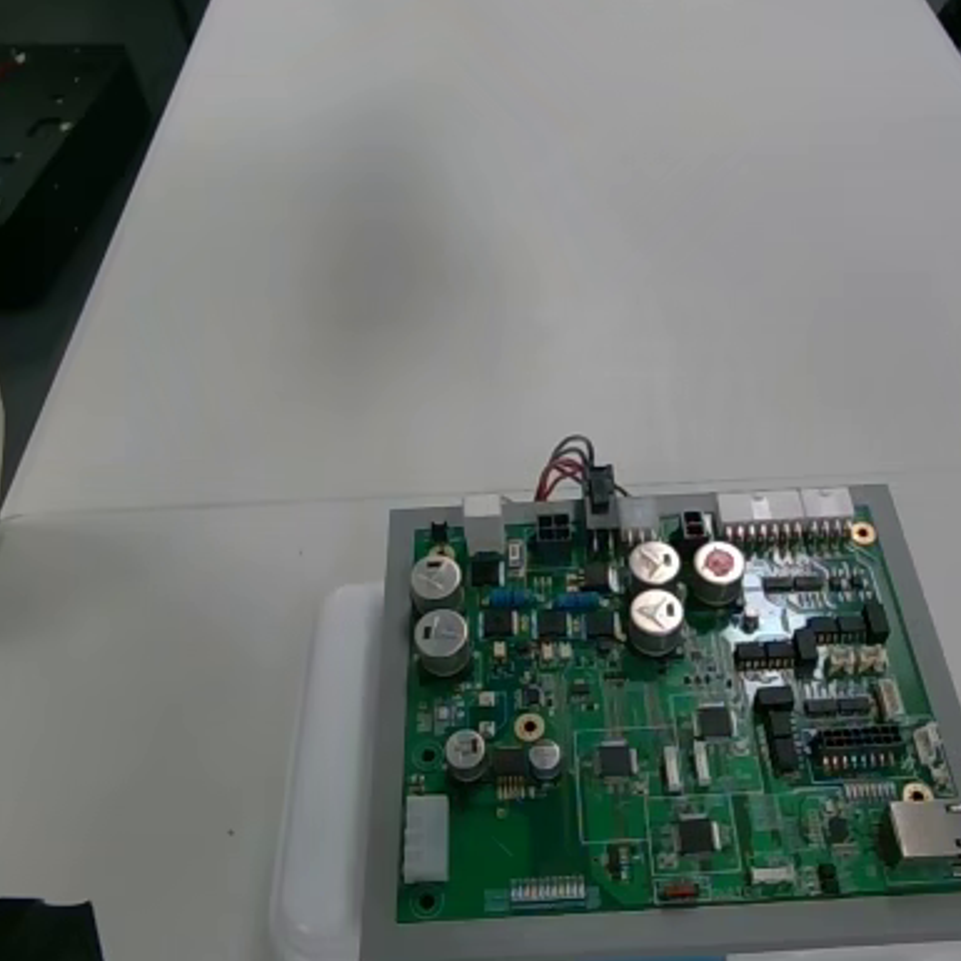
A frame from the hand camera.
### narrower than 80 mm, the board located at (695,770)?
no

